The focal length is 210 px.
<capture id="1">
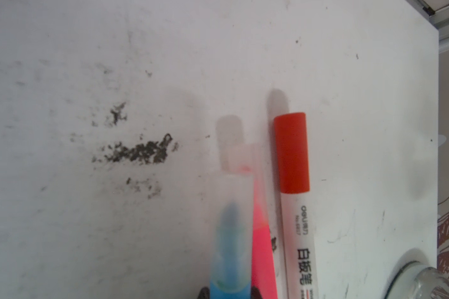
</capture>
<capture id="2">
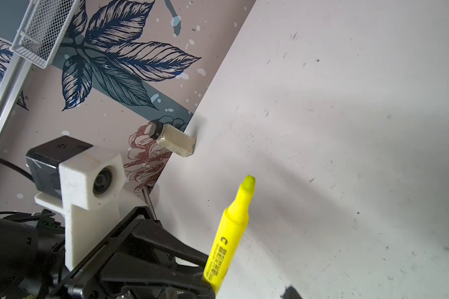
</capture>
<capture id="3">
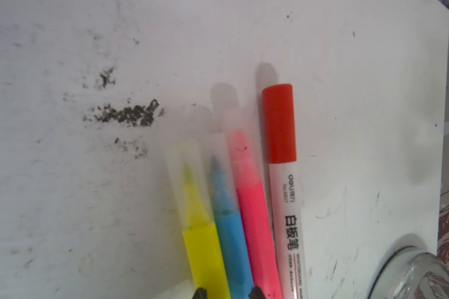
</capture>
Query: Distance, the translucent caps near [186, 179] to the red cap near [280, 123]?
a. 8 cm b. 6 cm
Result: b
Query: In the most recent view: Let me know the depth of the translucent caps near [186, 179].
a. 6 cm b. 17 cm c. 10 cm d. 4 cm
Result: c
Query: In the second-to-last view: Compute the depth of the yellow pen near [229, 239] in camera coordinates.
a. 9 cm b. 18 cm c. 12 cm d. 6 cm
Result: c
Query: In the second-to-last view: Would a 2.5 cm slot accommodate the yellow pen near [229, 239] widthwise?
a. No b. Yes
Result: b
